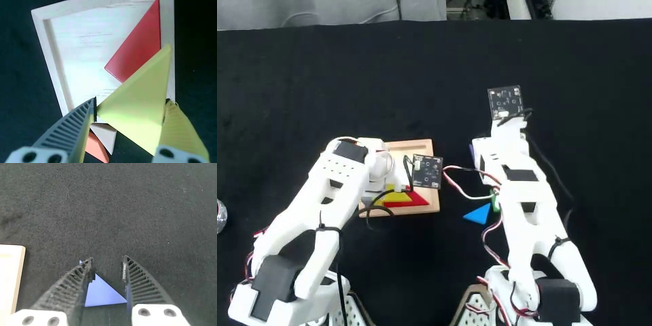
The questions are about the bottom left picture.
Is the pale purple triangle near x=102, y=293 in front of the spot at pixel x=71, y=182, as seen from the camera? Yes
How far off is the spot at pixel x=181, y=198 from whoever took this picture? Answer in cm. 21.4 cm, roughly.
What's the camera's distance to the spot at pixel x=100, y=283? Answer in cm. 16.2 cm.
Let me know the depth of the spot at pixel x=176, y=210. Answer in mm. About 207 mm.
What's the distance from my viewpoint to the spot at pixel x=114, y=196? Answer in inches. 8.1 in.
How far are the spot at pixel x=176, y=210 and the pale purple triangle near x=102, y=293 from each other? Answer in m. Approximately 0.144 m.
